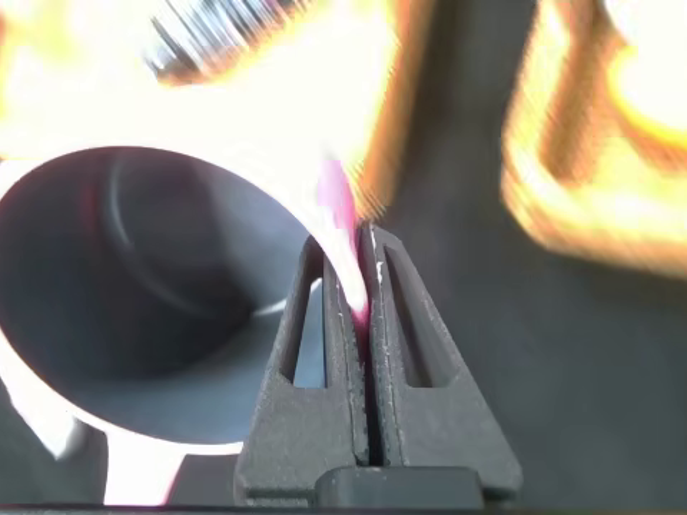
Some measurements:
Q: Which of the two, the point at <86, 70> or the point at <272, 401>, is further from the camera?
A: point at <86, 70>
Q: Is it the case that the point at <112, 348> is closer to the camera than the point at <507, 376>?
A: Yes.
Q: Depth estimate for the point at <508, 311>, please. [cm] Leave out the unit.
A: 26.2
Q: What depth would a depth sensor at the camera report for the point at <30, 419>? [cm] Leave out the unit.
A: 35.4
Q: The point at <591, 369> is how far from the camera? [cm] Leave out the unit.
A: 24.5
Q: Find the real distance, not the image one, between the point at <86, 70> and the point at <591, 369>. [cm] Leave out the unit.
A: 42.6
